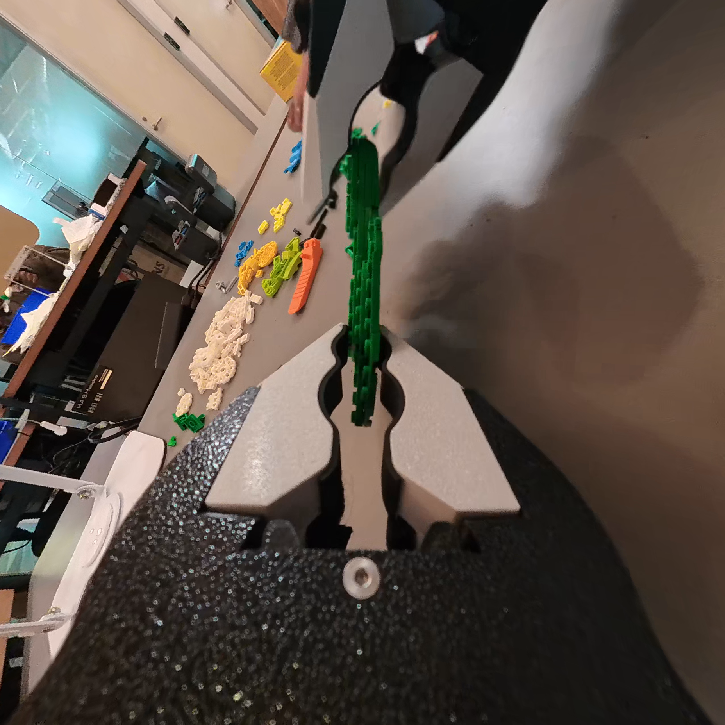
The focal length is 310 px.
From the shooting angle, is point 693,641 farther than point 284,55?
No

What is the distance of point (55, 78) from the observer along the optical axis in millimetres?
2793

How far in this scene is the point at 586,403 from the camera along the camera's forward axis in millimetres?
114

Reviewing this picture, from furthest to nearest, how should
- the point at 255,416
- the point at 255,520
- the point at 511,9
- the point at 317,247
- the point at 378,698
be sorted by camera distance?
the point at 317,247, the point at 511,9, the point at 255,416, the point at 255,520, the point at 378,698

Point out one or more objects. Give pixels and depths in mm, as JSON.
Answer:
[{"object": "yellow box", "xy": [283, 66], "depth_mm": 541}, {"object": "black box", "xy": [104, 384], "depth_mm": 503}]

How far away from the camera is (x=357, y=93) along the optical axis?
5.47 inches

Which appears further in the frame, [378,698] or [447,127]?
[447,127]

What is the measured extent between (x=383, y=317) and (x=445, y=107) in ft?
0.363

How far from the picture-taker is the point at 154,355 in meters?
0.533

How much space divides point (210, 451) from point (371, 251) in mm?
91

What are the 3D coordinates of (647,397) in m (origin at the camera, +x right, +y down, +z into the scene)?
(0.093, 0.011, 0.104)

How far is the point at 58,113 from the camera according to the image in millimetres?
2826

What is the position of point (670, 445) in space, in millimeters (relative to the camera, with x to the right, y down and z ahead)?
(93, 25, 97)

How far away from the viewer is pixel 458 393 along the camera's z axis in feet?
0.308

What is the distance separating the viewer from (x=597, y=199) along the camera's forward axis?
13.9cm

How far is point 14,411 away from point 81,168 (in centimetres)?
282.2

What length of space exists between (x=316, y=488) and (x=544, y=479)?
50 mm

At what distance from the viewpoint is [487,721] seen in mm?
38
